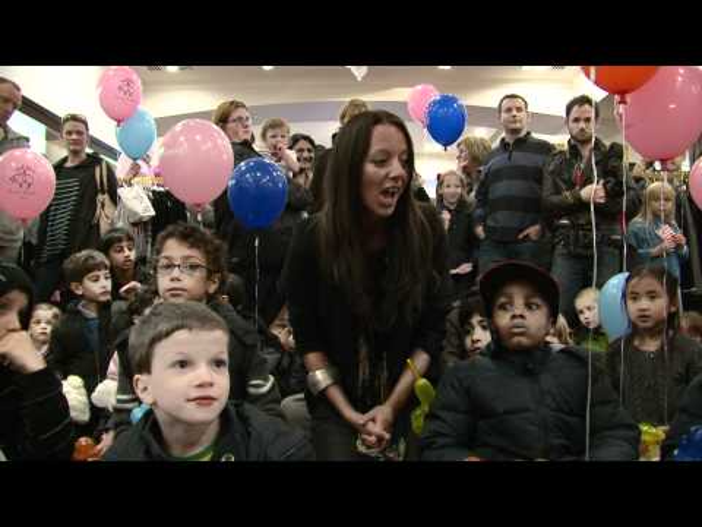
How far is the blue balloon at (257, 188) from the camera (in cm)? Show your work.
Opposite edges: (257, 157), (257, 229)
True size ≈ 33.0 cm
Apparent size = 229 − 157 = 72 px
Focal length ≈ 780 px
Depth = focal length × true size / apparent size = 780 × 33.0 / 72 = 357.5 cm
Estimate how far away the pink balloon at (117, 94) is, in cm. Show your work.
Opposite edges: (119, 66), (119, 123)
True size ≈ 38.3 cm
Apparent size = 123 − 66 = 57 px
Depth = focal length × true size / apparent size = 780 × 38.3 / 57 = 524.1 cm
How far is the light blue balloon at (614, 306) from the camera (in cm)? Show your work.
Opposite edges: (614, 275), (613, 340)
True size ≈ 27.9 cm
Apparent size = √((614 − 613)² + (340 − 275)²) = 65 px
Depth = focal length × true size / apparent size = 780 × 27.9 / 65 = 334.8 cm
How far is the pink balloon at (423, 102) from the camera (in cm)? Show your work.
Opposite edges: (429, 84), (413, 120)
True size ≈ 31.8 cm
Apparent size = √((429 − 413)² + (120 − 84)²) = 39 px
Depth = focal length × true size / apparent size = 780 × 31.8 / 39 = 636.0 cm
